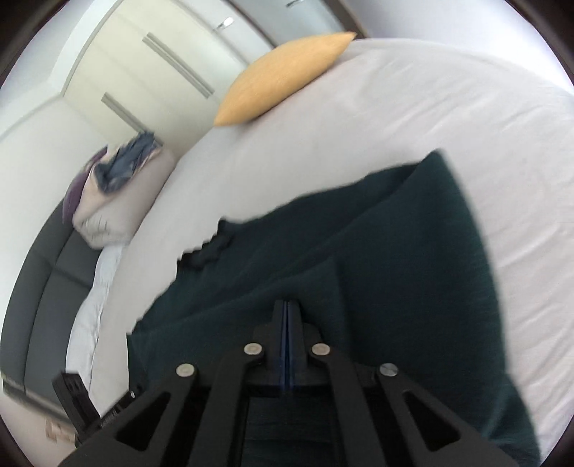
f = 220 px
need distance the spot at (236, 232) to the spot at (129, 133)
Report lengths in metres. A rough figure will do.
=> 2.39
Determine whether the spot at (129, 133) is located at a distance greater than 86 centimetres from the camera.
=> yep
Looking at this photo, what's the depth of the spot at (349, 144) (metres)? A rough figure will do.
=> 0.21
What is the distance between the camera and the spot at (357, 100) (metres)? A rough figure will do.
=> 0.25
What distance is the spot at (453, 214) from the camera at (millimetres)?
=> 93
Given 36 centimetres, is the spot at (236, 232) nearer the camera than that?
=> yep
